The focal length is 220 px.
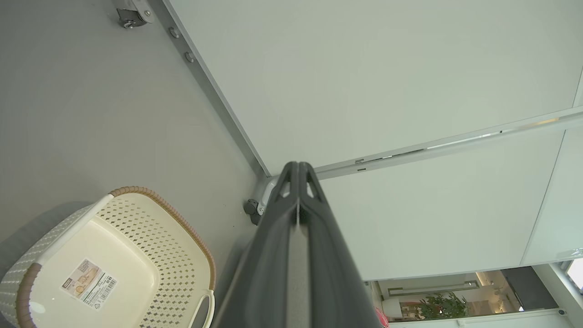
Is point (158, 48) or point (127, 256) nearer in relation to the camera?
point (127, 256)

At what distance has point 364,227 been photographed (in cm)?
117.3

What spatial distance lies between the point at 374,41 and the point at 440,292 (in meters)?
5.25

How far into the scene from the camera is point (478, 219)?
3.437 feet

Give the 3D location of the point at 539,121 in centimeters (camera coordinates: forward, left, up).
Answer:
(73.4, -86.3, 12.6)

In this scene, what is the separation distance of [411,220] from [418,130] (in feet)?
1.72

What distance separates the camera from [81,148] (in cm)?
43.8

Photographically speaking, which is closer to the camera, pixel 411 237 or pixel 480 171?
pixel 480 171

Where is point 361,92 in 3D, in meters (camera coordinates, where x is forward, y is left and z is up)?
(0.750, -0.235, 0.220)

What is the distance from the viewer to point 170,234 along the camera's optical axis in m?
0.46

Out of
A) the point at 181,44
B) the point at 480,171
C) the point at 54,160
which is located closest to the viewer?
the point at 54,160

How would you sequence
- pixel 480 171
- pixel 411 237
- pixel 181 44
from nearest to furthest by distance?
pixel 181 44 → pixel 480 171 → pixel 411 237

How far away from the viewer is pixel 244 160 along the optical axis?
0.99 metres

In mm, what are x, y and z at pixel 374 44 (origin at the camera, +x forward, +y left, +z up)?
(657, -244, 337)

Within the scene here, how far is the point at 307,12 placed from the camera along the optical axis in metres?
0.63

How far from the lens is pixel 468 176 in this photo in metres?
0.91

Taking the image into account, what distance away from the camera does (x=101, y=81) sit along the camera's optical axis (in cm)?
50.0

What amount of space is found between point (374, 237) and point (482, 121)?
2.473 ft

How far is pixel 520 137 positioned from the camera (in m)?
0.78

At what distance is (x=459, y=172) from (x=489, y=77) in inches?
15.54

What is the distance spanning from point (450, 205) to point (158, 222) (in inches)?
45.55

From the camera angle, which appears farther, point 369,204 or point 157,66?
point 369,204

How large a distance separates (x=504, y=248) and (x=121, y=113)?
1779mm
